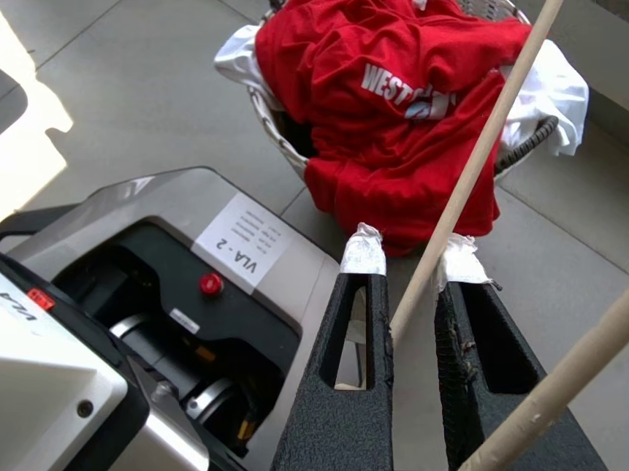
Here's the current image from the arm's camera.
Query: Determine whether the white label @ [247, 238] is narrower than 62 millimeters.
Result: Nope.
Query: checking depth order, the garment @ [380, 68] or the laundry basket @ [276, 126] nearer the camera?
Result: The garment.
